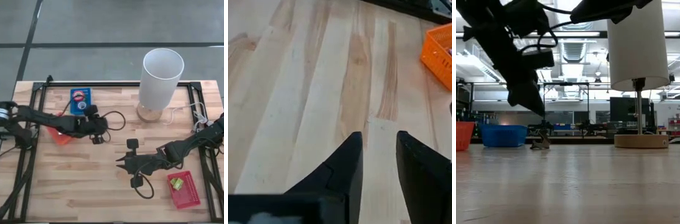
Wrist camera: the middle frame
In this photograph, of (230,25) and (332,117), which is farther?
(230,25)

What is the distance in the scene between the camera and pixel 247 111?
11.86 inches

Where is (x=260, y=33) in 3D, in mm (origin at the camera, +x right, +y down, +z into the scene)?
(-121, -121, 377)

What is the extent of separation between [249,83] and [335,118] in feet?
0.40

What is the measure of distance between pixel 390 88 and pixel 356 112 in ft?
0.26

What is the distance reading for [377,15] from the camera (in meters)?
0.47

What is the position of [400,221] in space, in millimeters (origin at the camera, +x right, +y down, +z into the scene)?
(68, 122, 265)

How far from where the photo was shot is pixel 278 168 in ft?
0.89

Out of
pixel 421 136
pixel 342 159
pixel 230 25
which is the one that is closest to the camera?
pixel 342 159

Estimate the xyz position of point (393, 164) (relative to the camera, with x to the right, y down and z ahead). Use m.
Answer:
(0.068, 0.066, 0.301)

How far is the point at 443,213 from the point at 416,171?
2.1 centimetres

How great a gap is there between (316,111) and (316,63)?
8.5 cm

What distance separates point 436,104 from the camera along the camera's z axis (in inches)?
14.63

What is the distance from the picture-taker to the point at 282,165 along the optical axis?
0.900 feet

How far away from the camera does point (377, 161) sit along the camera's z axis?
0.30 m

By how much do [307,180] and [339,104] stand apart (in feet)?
0.88

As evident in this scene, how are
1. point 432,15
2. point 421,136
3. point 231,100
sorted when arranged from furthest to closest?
point 432,15 > point 421,136 > point 231,100

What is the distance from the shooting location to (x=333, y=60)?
37.8 cm

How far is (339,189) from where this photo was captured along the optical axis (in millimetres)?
61

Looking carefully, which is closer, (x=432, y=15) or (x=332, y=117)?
(x=332, y=117)

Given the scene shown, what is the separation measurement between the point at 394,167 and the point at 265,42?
259 mm

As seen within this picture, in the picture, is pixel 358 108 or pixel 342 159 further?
pixel 358 108

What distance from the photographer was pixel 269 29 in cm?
38.6
